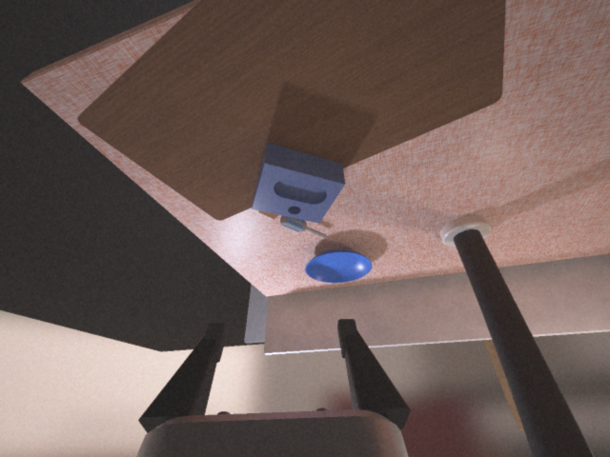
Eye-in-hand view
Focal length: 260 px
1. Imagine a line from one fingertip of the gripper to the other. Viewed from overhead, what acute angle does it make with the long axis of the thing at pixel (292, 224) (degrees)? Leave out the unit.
36
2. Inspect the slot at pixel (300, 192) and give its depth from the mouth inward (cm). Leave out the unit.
1.0
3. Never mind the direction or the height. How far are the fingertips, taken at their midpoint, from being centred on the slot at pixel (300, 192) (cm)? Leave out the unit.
13.3
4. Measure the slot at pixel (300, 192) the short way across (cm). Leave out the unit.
3.9
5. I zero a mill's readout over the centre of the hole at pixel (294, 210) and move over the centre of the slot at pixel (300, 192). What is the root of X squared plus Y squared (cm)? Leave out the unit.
4.3
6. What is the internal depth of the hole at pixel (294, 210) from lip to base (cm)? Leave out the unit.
1.1
